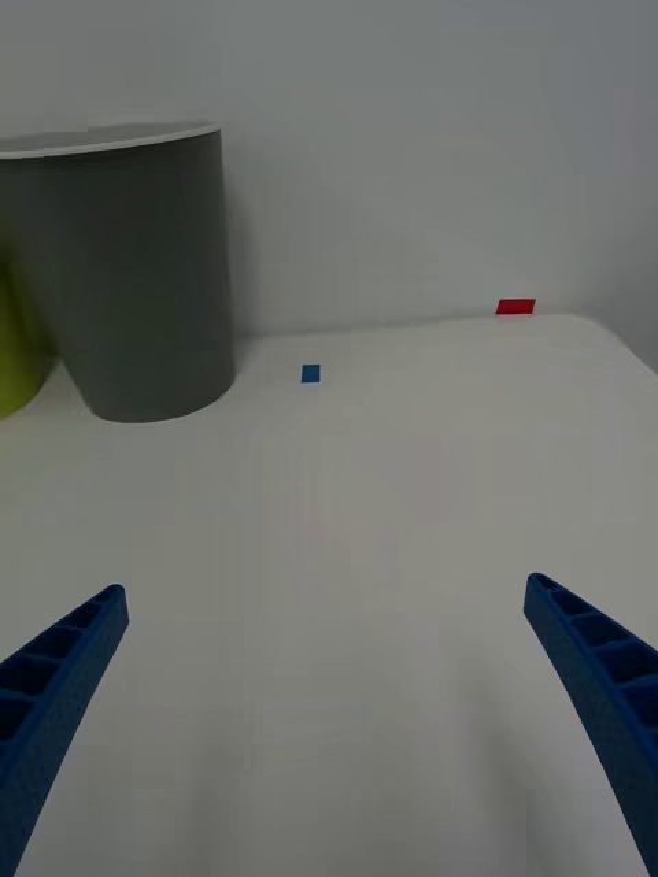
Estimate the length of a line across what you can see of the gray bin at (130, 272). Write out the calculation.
Physical size ≈ 15.9 cm
Edge pixels: (31, 283), (226, 272)
Apparent size = √((226 - 31)² + (283 - 272)²) = 195 px
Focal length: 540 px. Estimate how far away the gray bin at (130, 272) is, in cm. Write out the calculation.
Depth = focal length × physical size / apparent size = 540 × 15.9 / 195 = 44.0 cm
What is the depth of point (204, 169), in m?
0.411
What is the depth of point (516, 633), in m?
0.292
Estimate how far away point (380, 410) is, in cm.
48.8
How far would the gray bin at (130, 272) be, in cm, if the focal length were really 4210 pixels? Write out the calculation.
Depth = focal length × physical size / apparent size = 4210 × 15.9 / 195 = 343.3 cm
